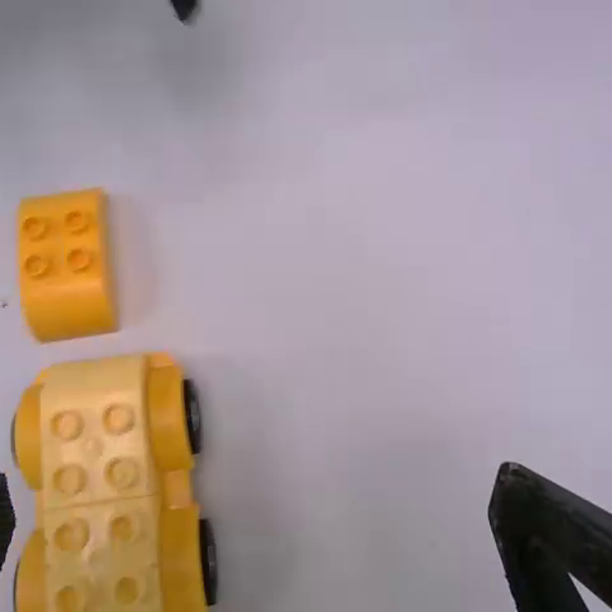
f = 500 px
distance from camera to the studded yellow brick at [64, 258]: 19 centimetres
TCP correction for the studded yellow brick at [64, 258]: left 7 centimetres and up 1 centimetre
